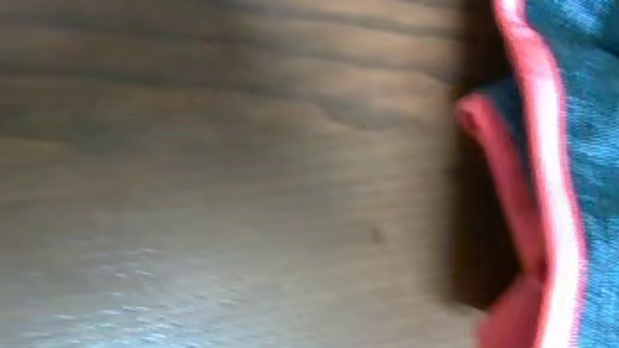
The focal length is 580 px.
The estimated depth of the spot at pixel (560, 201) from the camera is 17cm.
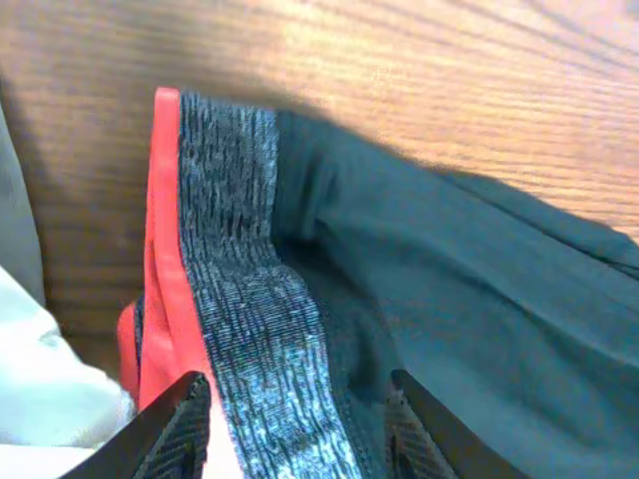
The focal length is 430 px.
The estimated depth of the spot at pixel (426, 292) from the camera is 22cm.
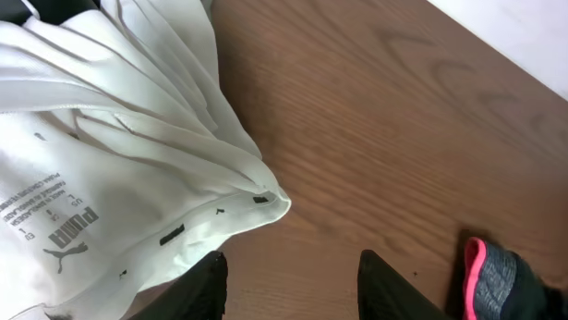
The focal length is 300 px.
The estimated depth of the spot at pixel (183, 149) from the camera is 14cm.
